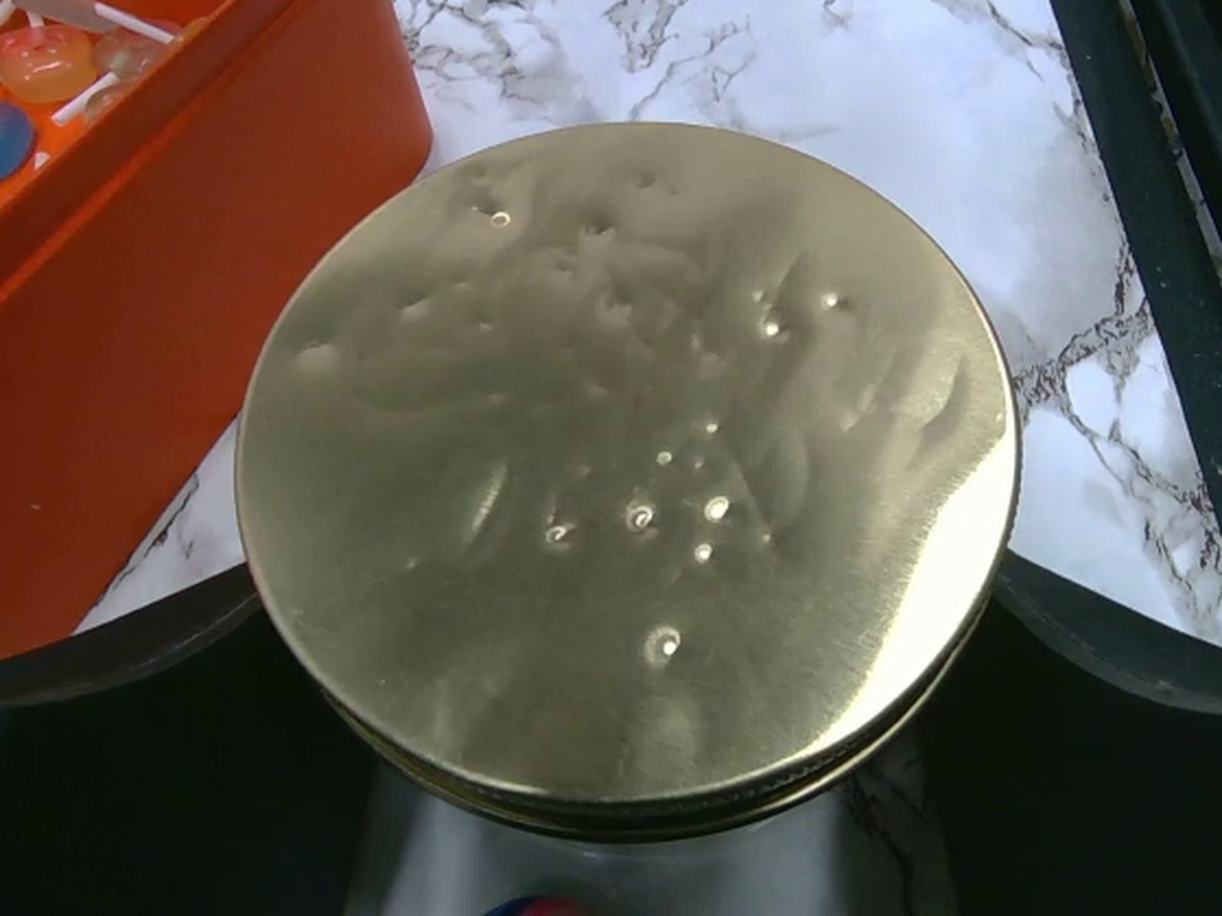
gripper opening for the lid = 3.1 inches
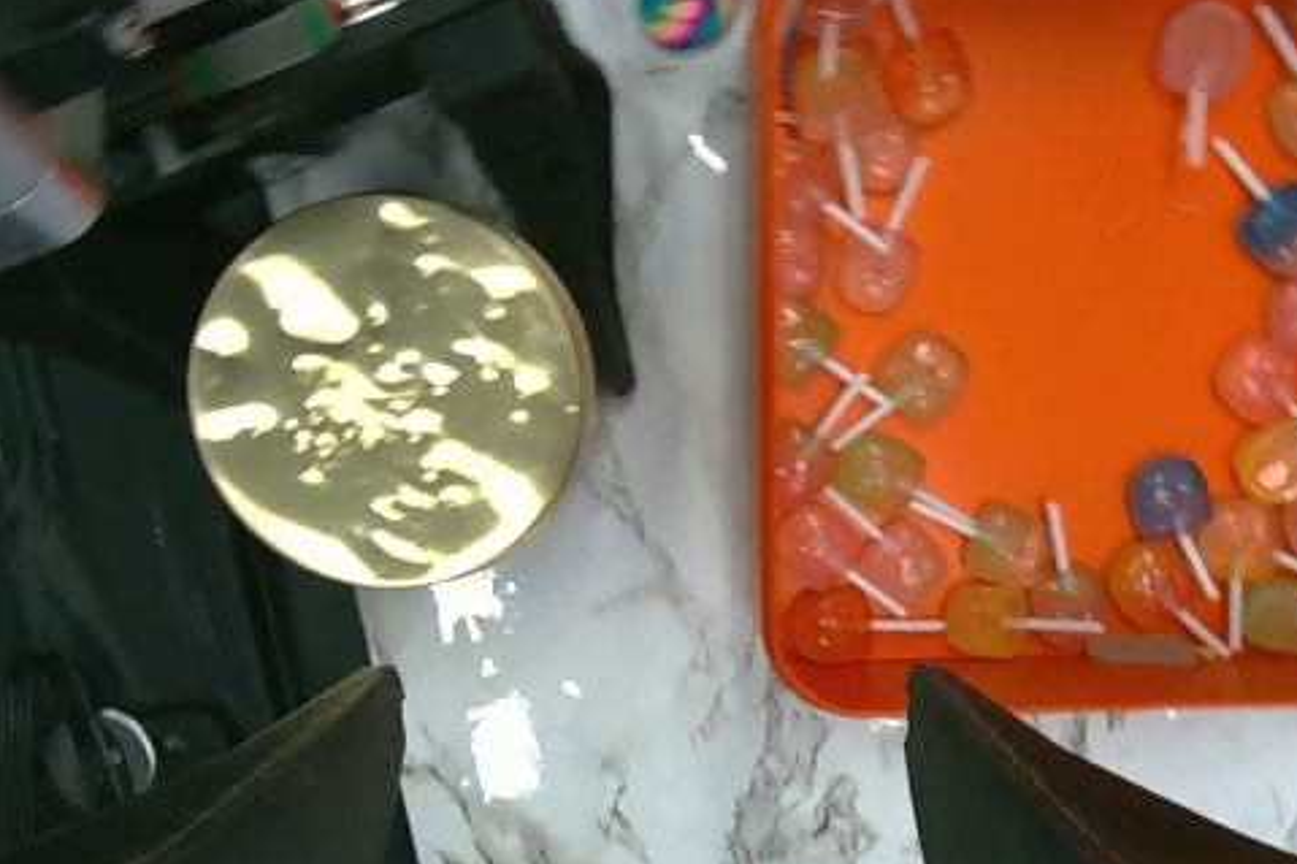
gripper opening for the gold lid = 3.2 inches
